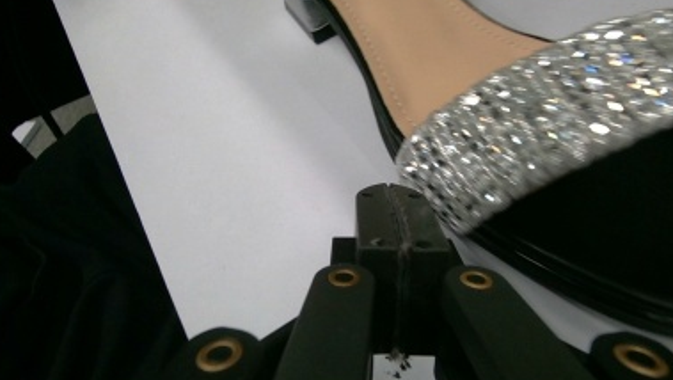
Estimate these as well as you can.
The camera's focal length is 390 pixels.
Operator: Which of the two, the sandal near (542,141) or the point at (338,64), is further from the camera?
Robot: point at (338,64)
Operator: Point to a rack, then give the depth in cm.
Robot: can't see any rack
